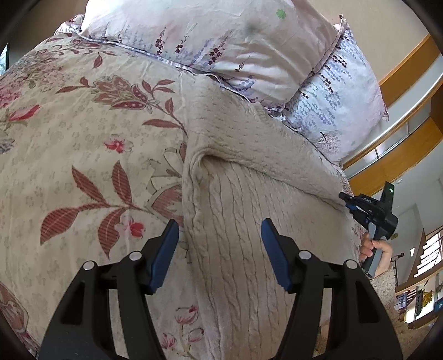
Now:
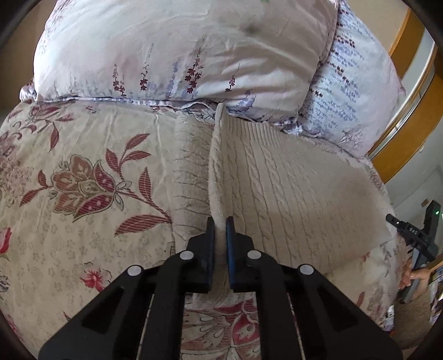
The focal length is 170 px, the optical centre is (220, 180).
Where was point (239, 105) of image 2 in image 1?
[241, 84]
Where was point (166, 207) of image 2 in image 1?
[182, 121]
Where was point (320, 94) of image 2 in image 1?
[306, 96]
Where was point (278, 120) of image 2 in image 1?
[267, 105]
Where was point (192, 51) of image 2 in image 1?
[221, 36]
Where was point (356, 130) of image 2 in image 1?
[333, 134]
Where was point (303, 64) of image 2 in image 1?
[298, 69]
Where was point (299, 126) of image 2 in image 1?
[283, 116]
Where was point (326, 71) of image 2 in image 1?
[315, 80]
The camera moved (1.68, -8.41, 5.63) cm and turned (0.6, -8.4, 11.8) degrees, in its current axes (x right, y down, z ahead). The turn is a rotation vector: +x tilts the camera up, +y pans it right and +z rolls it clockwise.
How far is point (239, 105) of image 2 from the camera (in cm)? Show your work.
Same point in image 1: (241, 84)
Lens distortion: too large to triangulate
Depth ≈ 24.5 cm
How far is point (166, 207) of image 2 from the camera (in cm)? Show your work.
Same point in image 1: (182, 121)
Lens distortion: small
Corrected for the turn = (182, 121) rotated by (-0.6, 8.4, -11.8) degrees = (197, 131)
Shift in y = 131 - 207 = -76 px
Pixels from centre = 131 - 180 = -49 px
Depth = (focal length × move down - pixels from centre × move ahead) / shift = (170 × (-8.41) - (-49) × 5.63) / (-76) = (-1429.7 - (-275.87)) / (-76) = -1153.83 / (-76) = 15.2 cm
